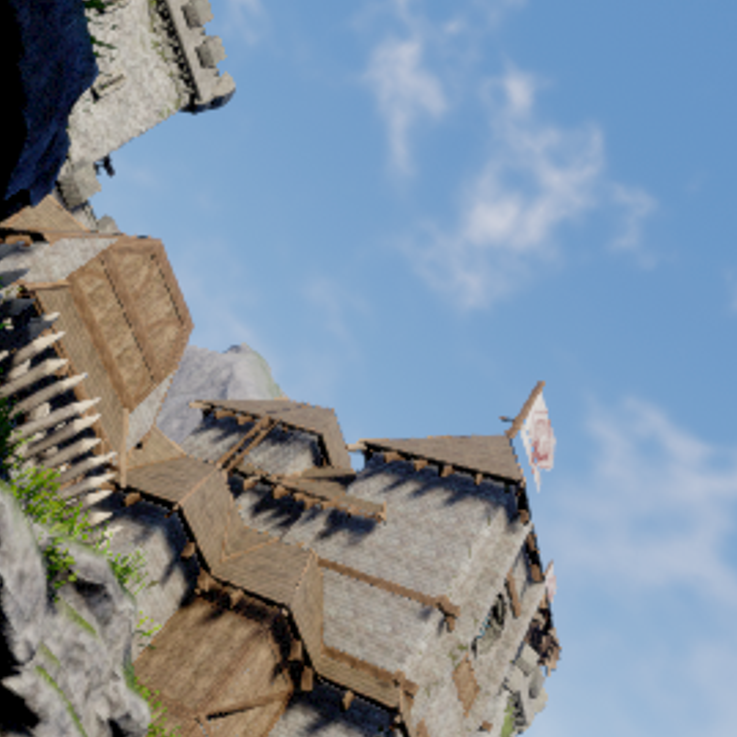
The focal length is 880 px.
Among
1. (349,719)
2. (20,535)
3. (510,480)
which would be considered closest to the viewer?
(20,535)

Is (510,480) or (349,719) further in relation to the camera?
(510,480)

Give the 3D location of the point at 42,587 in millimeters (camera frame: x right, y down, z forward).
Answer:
(-4615, 2962, 13109)

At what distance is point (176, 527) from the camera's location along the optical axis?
89.2 feet

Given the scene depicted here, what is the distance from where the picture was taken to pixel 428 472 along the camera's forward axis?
1353 inches

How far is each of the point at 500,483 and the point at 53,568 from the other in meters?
22.0

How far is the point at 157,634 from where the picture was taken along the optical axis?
27.3m

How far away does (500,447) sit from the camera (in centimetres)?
3690

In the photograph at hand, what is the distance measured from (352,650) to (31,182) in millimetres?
25597

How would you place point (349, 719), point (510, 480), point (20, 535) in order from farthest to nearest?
1. point (510, 480)
2. point (349, 719)
3. point (20, 535)

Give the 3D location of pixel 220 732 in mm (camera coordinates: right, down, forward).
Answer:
(-3994, 9494, 25714)

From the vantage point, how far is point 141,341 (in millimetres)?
24539

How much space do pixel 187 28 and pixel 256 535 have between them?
103 feet

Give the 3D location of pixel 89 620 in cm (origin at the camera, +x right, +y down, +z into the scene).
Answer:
(-434, 375, 1448)

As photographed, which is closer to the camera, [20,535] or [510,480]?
[20,535]

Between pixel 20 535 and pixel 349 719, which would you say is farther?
pixel 349 719

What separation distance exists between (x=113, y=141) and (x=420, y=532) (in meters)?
27.9

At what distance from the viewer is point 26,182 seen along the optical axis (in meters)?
5.47

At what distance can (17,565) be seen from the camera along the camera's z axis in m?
12.3

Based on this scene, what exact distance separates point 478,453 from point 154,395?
584 inches

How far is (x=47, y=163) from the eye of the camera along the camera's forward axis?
5568mm

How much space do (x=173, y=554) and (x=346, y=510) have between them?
26.4 ft

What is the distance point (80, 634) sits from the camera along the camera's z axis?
14.3 metres
